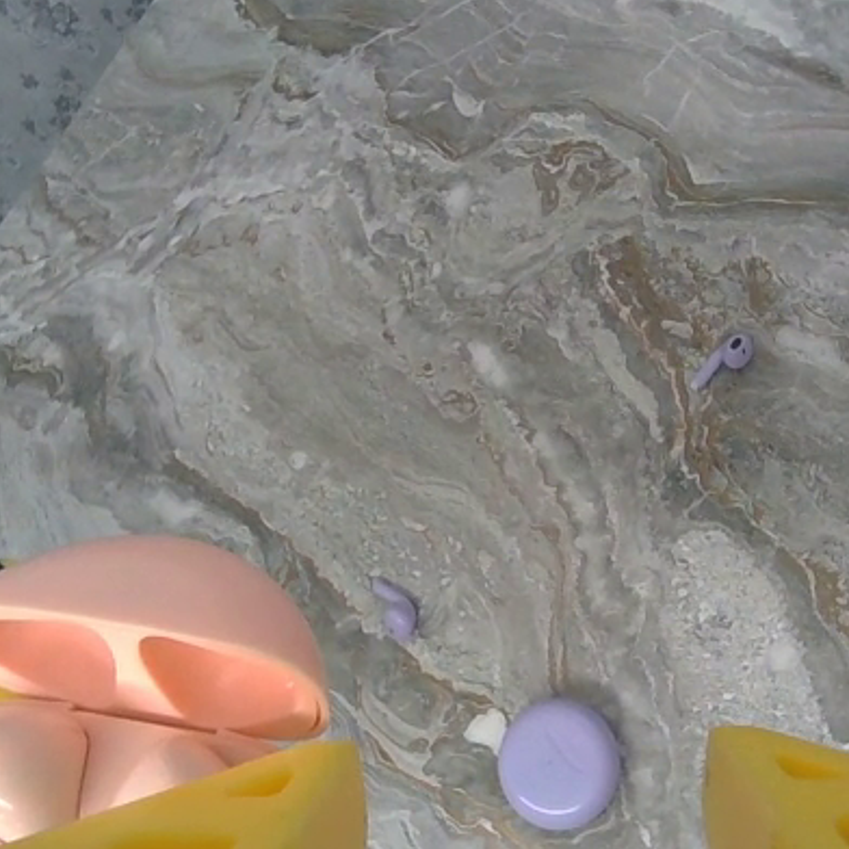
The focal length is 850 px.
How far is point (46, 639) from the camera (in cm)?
9.8
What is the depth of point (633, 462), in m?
0.387
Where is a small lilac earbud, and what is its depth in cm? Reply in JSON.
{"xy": [401, 614], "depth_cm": 38.7}
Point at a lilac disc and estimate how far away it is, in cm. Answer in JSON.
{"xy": [559, 754], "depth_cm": 33.1}
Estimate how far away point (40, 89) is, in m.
0.672
